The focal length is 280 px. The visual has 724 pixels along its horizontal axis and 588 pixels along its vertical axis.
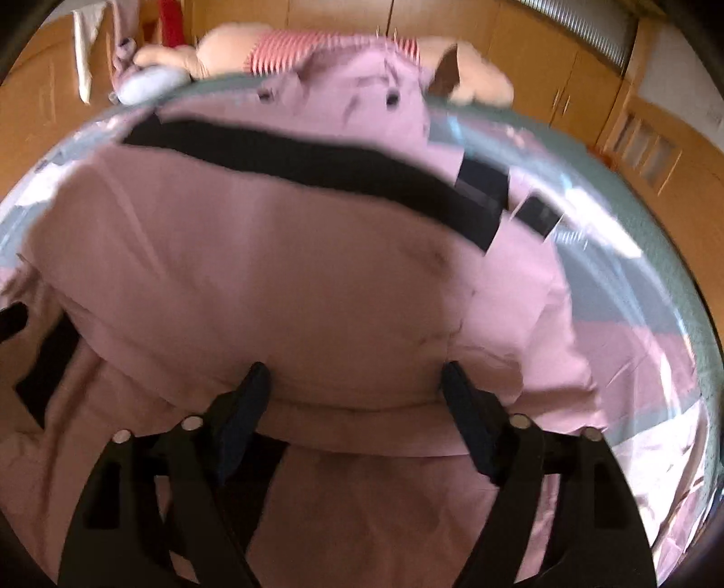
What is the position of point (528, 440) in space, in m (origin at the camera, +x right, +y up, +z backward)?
(0.049, -0.042, -0.061)

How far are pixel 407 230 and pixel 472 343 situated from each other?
6.3 centimetres

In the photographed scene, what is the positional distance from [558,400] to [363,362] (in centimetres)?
11.1

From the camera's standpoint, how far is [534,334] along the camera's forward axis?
13.2cm

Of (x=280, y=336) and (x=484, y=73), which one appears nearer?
(x=280, y=336)

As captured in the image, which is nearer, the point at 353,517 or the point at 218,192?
the point at 353,517

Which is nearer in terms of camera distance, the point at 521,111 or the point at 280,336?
the point at 280,336

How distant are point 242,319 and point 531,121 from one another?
1.070 meters

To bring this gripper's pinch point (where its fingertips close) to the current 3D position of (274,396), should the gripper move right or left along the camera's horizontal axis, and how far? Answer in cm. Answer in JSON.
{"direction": "left", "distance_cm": 3.7}

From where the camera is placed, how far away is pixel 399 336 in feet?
0.393

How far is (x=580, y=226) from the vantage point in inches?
11.46

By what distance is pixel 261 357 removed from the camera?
0.113 meters

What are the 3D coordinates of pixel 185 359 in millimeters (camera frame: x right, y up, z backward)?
(-81, -30, -110)

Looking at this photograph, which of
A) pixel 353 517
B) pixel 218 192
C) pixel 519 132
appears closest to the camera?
pixel 353 517

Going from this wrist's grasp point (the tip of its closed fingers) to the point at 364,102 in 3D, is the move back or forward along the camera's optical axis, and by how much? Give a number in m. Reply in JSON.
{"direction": "forward", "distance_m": 0.134}

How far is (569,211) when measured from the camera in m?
0.309

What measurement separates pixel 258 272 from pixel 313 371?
0.164 feet

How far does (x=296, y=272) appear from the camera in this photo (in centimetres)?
12.1

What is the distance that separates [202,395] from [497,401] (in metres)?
0.122

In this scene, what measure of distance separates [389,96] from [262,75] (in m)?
0.618

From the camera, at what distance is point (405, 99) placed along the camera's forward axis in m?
0.260

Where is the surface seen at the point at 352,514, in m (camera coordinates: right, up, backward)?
(-0.002, -0.089, -0.087)

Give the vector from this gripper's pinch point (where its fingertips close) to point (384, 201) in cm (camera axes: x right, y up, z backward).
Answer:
(1.2, 8.2, -0.1)

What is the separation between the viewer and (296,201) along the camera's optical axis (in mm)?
129

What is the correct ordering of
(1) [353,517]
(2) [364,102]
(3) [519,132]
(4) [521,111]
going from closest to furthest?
(1) [353,517], (2) [364,102], (3) [519,132], (4) [521,111]

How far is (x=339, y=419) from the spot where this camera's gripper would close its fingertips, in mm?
26

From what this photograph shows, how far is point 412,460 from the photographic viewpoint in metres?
0.104
